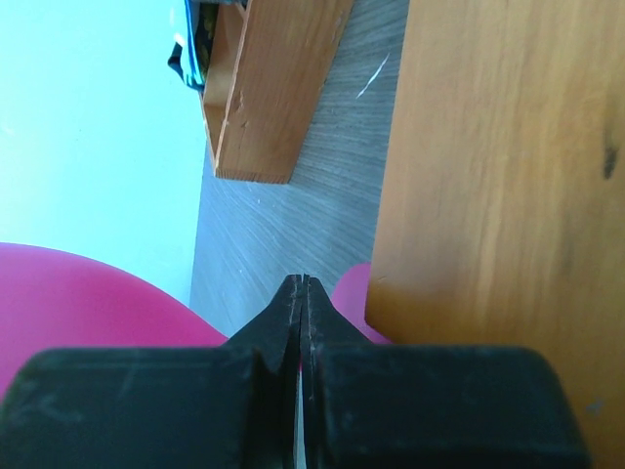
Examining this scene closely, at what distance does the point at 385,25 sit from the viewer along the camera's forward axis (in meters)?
0.158

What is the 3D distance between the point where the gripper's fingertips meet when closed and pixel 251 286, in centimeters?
16.9

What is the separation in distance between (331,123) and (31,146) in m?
0.518

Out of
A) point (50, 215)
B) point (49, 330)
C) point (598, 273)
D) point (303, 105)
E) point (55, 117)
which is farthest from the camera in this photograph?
point (50, 215)

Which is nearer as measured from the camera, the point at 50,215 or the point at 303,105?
the point at 303,105

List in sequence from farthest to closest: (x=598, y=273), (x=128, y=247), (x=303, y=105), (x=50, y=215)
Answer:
(x=128, y=247), (x=50, y=215), (x=303, y=105), (x=598, y=273)

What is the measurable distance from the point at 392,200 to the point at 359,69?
0.306 ft

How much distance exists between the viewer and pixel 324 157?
20.3 centimetres

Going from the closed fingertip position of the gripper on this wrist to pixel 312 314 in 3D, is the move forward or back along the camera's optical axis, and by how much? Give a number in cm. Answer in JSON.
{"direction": "back", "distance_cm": 4.8}

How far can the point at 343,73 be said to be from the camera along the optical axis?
0.189 meters

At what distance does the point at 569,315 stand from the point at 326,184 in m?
0.145

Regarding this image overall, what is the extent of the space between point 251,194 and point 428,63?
0.789ft

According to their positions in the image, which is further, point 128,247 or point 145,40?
point 128,247

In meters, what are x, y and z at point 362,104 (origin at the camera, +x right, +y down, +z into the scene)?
(0.025, -0.060, 0.171)

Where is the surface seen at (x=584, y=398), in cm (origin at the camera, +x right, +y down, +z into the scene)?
(4.5, 2.6, 6.2)

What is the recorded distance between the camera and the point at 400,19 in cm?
14.9

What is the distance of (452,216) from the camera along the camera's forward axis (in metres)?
0.089

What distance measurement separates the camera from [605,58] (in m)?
0.061

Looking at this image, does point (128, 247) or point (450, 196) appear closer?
point (450, 196)

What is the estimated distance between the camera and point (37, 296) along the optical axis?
0.414ft

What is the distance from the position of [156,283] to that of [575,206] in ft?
2.185

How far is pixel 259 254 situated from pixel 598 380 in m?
0.251

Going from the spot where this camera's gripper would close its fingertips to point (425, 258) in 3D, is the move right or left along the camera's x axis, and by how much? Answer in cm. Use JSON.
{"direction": "right", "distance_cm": 3.2}

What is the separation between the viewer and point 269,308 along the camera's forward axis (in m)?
0.107

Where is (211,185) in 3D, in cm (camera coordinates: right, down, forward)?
(-12.4, -6.9, 49.6)

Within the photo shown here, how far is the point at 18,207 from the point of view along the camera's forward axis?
544 millimetres

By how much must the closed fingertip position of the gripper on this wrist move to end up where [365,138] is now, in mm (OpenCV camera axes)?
(28, -62, 18)
